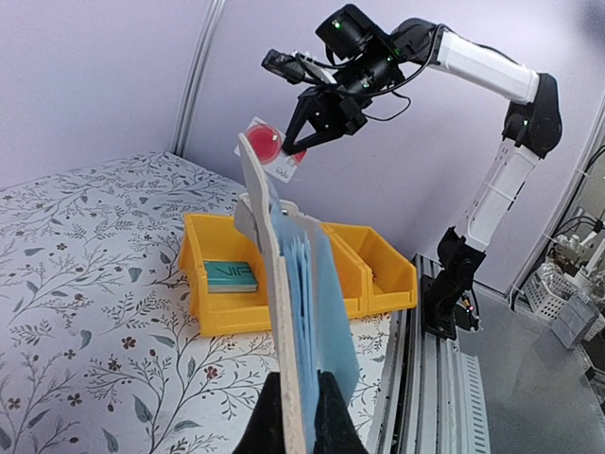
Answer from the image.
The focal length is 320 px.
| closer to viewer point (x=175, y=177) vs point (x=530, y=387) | point (x=530, y=387) |
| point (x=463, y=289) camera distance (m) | 0.515 |
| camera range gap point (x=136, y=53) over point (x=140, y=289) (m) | 0.227 |
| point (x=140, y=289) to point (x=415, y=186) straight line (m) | 0.628 |
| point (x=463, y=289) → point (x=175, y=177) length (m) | 0.660 |
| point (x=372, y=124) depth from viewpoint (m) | 0.732 |
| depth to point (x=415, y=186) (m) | 0.737 |
